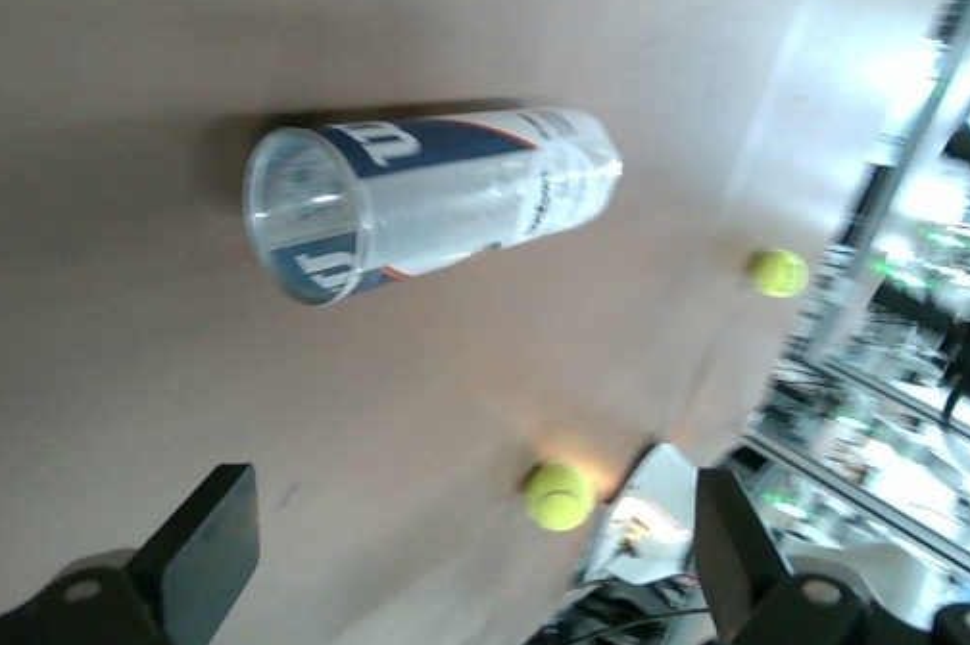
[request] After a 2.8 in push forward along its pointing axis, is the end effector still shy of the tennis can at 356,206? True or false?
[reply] True.
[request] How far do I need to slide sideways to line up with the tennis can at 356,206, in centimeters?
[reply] left: 5.5
